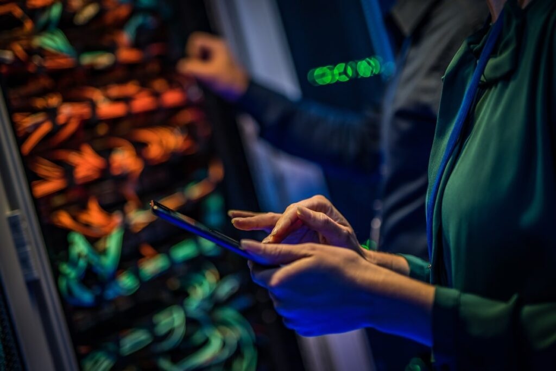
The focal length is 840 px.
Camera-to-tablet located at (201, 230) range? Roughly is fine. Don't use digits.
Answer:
One thousand eighty-six millimetres.
